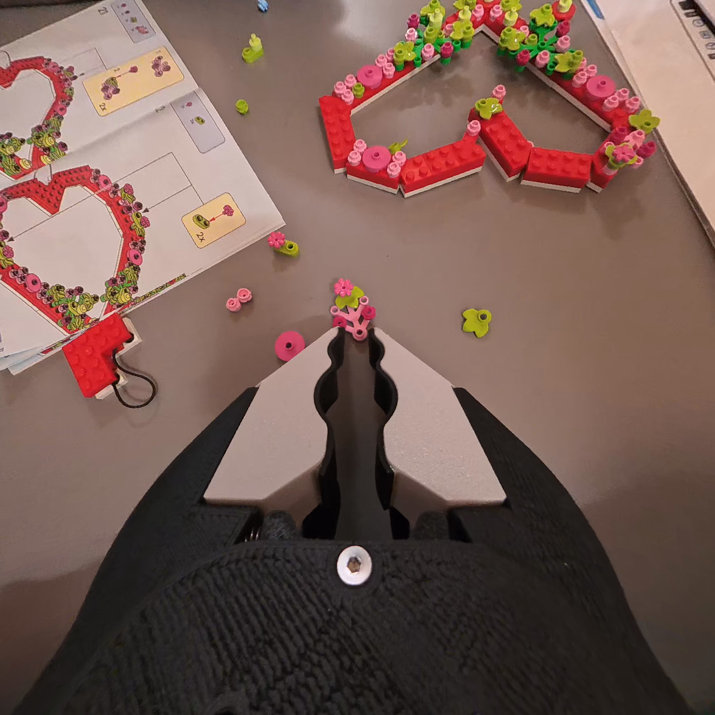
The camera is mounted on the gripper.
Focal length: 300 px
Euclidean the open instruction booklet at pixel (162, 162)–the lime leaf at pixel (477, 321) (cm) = 20.9
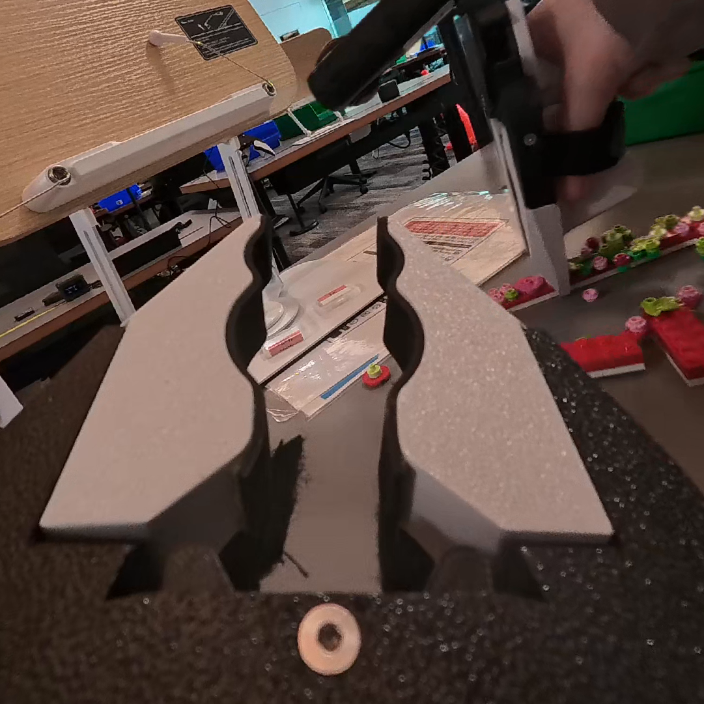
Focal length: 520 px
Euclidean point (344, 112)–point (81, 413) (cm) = 235.6
